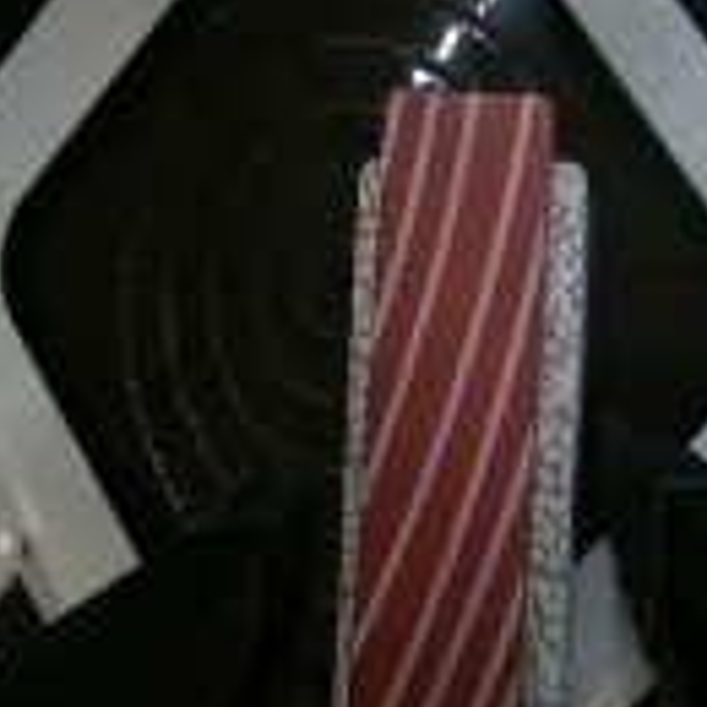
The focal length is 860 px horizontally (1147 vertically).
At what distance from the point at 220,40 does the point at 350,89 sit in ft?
0.090

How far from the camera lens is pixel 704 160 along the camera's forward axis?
14.6 centimetres

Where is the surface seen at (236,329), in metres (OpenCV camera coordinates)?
(-0.023, -0.004, 0.170)

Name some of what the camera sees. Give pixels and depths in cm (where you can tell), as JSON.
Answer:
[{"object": "salmon sushi", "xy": [464, 421]}, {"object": "white scale", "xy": [46, 285], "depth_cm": 17.9}]

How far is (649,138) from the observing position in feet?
0.498

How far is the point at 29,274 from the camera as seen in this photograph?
179 mm

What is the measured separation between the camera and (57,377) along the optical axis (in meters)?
0.177

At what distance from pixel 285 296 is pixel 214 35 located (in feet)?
0.137

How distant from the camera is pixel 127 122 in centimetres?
17.6

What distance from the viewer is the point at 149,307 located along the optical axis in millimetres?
175

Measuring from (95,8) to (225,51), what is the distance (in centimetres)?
2.7

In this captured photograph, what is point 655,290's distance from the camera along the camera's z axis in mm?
153

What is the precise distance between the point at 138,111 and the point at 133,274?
0.025 m

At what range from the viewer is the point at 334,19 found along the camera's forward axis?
0.169 m

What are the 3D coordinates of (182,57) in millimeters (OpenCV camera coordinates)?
(-34, -44, 174)
